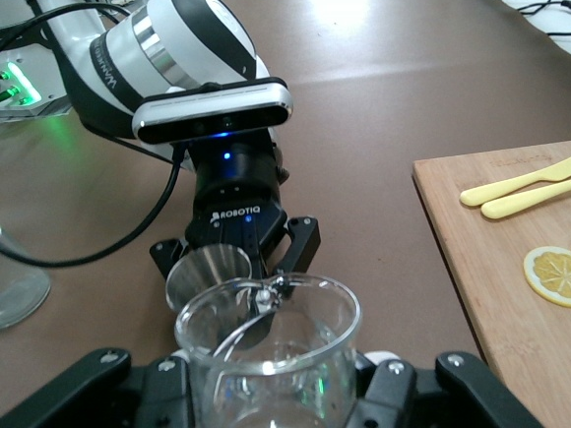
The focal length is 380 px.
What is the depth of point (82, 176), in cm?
55.8
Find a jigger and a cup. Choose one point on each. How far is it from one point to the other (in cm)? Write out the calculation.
Jigger: pixel (211, 265), depth ≈ 23.0 cm
Cup: pixel (268, 344), depth ≈ 14.0 cm
Gap across the image ≈ 4.8 cm
Depth gap = 23.0 − 14.0 = 9.0 cm
Total distance = √(gap across the image² + depth gap²) = √(4.8² + 9.0²) = 10.2 cm
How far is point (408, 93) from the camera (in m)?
0.616
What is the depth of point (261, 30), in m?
0.959
